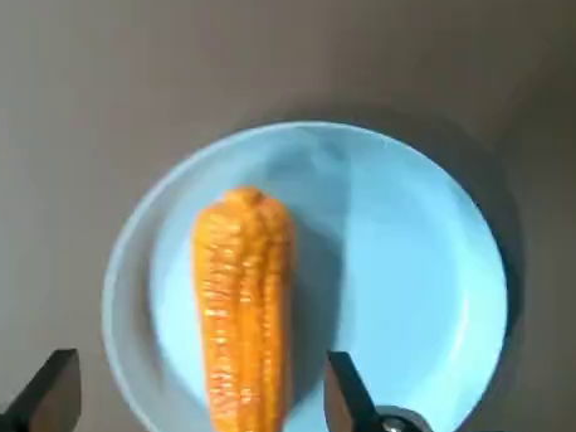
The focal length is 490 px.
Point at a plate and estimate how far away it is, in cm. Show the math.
Pixel: (399, 289)
Endpoints: (113, 369), (490, 231)
Size in pixels = sqrt((490 - 113)^2 + (369 - 231)^2) = 401 px
Physical size ≈ 18.7 cm
Distance = focal length * physical size / size in pixels = 490 * 18.7 / 401 = 22.9 cm
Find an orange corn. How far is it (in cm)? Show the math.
Pixel: (245, 232)
Endpoints: (201, 323), (287, 323)
Size in pixels = 287 - 201 = 86 px
Physical size ≈ 3.6 cm
Distance = focal length * physical size / size in pixels = 490 * 3.6 / 86 = 20.5 cm
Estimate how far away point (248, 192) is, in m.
0.202
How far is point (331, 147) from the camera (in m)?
0.217
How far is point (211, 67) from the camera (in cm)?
21.9
